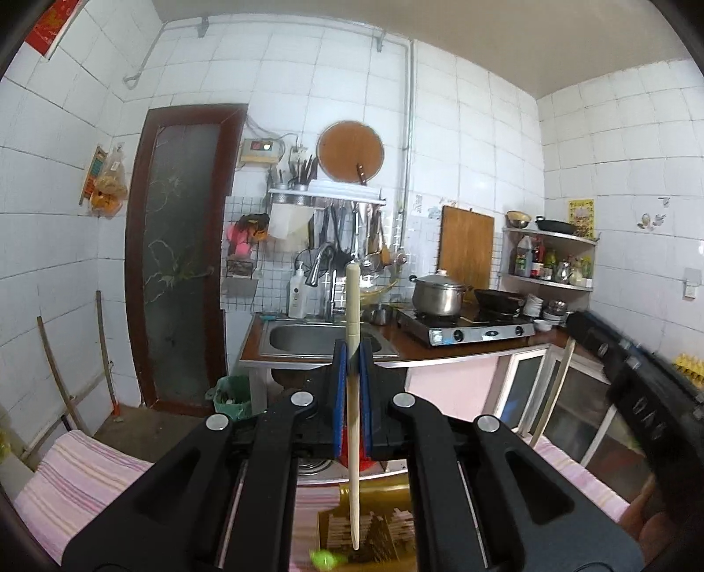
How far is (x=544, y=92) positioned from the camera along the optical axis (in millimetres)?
1493

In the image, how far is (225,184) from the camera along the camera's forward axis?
49.09 inches

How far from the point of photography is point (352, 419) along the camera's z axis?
0.107 metres

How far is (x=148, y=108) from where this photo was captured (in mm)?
1030

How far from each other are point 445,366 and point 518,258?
1.060 meters

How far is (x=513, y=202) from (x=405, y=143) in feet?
3.113

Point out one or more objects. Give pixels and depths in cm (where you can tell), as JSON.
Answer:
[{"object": "yellowish slatted holder", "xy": [374, 528]}, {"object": "gas stove", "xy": [475, 332], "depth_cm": 111.9}, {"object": "steel pot", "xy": [438, 293], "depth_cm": 116.3}, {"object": "pale wooden chopstick", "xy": [353, 308]}, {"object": "sink", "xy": [317, 339], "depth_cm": 111.4}, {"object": "pink striped cloth", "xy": [75, 475]}]

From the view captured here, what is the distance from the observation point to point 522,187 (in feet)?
5.610

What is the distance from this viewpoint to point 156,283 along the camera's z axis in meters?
1.242

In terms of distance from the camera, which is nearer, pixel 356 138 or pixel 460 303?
pixel 460 303

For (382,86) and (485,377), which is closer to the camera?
(485,377)

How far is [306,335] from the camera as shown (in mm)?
1140

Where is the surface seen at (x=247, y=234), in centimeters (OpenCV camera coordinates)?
(-51.9, -22.9, 126.5)

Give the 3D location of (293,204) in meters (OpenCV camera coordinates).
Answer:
(-0.272, -0.357, 1.221)

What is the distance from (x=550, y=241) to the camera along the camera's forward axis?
61.91 inches

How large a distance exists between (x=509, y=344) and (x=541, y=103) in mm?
2208

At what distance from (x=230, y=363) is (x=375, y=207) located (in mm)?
1186

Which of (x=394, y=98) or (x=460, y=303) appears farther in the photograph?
(x=394, y=98)
